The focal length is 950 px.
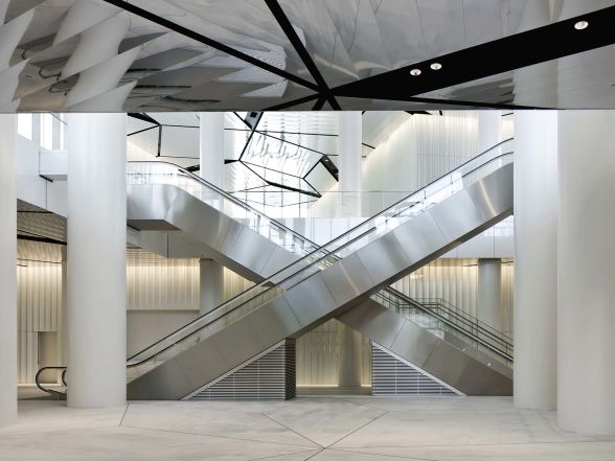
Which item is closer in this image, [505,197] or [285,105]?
[285,105]

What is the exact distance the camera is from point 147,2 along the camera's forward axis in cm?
718

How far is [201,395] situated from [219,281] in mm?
9448

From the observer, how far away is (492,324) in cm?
2641

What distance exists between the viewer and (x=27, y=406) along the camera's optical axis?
19.5 metres

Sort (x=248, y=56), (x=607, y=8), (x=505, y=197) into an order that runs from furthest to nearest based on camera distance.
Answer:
(x=505, y=197) → (x=248, y=56) → (x=607, y=8)

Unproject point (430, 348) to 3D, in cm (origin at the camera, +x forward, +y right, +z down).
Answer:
(2116, 275, 265)

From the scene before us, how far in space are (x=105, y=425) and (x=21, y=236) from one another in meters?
12.9

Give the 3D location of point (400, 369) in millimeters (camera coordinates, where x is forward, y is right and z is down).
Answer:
(21414, 2092, 3147)

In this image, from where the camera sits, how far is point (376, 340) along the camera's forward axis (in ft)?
71.7

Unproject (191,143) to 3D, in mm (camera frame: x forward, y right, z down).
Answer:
(39211, -4644, -3519)

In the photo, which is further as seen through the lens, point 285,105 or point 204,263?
point 204,263

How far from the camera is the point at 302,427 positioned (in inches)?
570

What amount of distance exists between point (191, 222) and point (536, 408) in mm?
10508

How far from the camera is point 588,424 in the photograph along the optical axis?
1228 cm

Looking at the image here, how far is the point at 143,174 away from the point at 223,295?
8.16 metres

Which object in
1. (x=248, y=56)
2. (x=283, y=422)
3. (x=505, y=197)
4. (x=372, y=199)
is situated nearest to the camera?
(x=248, y=56)

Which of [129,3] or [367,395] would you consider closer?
[129,3]

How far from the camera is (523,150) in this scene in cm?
1700

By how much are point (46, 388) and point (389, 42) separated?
63.4ft

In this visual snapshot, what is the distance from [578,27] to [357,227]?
14.0 metres

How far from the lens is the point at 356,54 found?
8.27 m

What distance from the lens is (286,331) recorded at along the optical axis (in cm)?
2053
